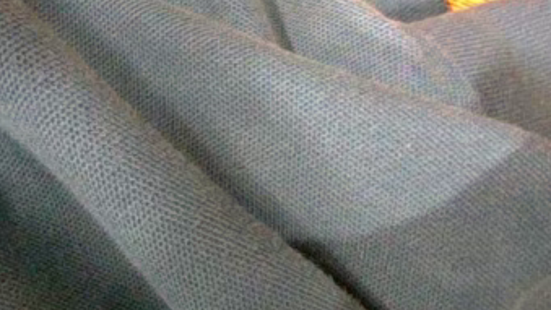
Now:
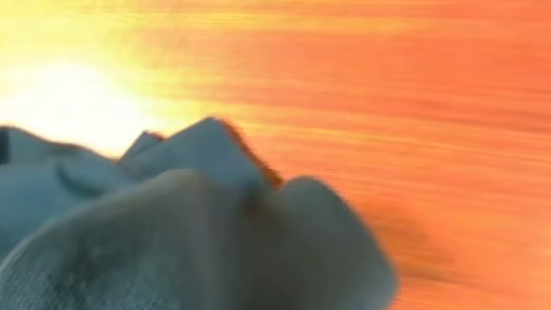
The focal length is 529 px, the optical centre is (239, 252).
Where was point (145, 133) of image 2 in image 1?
out of view
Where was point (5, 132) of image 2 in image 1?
out of view
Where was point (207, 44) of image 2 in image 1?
out of view
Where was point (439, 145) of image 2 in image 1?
out of view
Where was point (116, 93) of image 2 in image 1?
out of view
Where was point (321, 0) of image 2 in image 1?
out of view
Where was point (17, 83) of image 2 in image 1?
out of view
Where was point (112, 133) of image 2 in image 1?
out of view
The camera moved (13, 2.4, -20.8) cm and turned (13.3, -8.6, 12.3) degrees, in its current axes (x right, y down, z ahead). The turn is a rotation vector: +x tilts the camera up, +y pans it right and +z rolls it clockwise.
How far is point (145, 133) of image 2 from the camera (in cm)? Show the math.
In image 1: out of view, so can't triangulate
Estimated depth ≈ 39.2 cm
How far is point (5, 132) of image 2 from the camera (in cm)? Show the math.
In image 1: out of view, so can't triangulate
Estimated depth ≈ 40.6 cm
